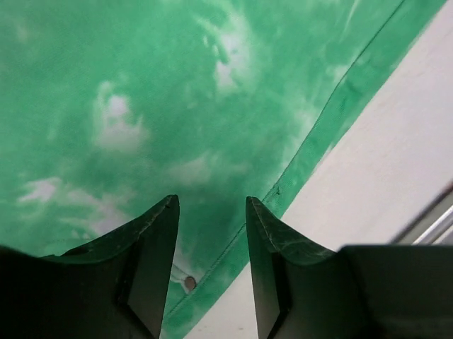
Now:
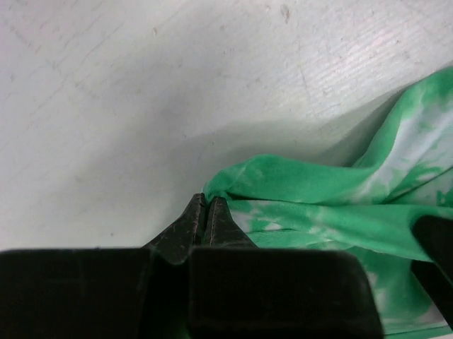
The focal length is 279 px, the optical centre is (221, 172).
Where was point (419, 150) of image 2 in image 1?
out of view
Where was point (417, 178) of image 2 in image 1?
out of view
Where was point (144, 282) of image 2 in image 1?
on the gripper
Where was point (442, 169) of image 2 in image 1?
out of view
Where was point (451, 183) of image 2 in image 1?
out of view
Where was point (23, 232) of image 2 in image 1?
out of view
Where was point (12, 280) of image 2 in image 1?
on the gripper
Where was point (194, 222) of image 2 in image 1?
on the gripper
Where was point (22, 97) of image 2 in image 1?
out of view
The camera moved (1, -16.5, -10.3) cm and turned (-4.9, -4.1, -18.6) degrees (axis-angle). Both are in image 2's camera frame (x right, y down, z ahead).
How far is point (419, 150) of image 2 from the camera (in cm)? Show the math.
Same point in image 1: out of view, so can't triangulate
Estimated depth ≈ 16.0 cm
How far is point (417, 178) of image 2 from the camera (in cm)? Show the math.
Same point in image 1: out of view, so can't triangulate
Estimated depth ≈ 17.1 cm
